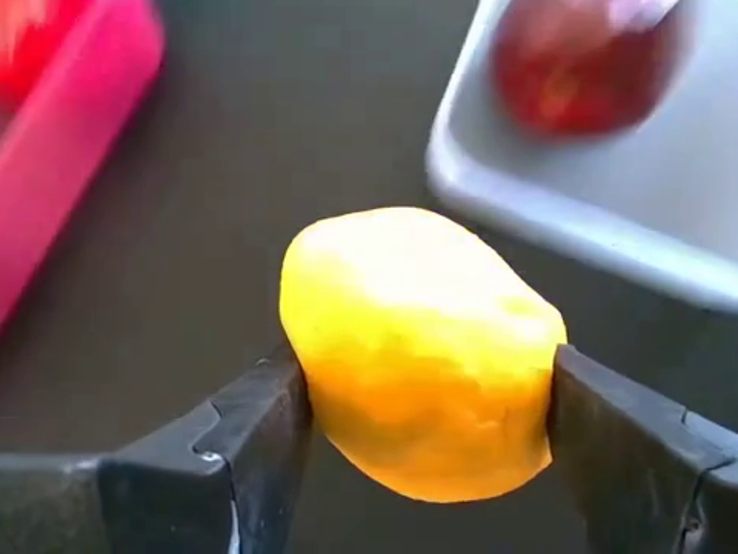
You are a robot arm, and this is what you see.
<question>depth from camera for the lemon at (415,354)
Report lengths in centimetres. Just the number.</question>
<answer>8.7</answer>
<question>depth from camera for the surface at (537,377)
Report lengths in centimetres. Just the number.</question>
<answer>9.0</answer>
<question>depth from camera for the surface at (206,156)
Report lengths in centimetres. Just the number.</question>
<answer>23.0</answer>
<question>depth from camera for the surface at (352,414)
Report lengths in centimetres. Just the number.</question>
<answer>9.1</answer>
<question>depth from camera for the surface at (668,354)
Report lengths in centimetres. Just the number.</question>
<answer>23.8</answer>
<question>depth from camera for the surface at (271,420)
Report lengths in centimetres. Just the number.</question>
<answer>7.7</answer>
